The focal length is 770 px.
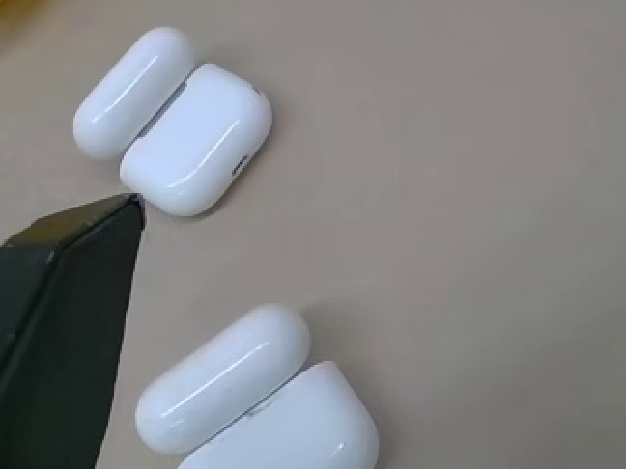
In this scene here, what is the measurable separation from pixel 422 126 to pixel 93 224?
16.7 centimetres

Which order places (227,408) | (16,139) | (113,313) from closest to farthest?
(113,313) < (227,408) < (16,139)

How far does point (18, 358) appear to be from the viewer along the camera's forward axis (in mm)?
64

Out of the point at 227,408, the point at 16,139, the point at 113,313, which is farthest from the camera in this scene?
the point at 16,139

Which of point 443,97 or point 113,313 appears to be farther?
point 443,97

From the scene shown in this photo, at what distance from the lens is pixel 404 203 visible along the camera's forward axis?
228 millimetres

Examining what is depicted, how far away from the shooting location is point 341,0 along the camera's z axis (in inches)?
10.31

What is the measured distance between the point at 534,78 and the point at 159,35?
118mm

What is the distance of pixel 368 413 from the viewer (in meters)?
0.197

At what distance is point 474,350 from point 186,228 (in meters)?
0.094

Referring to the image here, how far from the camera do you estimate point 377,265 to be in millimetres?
223

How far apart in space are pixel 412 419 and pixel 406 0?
13.9cm

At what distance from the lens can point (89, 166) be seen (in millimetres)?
255

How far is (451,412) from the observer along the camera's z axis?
0.202m

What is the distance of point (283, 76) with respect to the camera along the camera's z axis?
255 millimetres

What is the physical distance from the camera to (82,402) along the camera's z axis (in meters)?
0.078

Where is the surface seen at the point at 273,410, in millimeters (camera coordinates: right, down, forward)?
(-10, 43, 193)

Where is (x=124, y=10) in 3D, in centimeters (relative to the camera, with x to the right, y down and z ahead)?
(-7.0, -8.4, 28.1)

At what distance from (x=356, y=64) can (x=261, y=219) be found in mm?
62

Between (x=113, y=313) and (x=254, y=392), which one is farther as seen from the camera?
(x=254, y=392)

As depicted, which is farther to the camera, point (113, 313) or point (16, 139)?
point (16, 139)

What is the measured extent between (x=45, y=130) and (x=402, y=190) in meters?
0.128

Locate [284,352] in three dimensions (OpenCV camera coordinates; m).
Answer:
(-0.007, 0.029, 0.193)
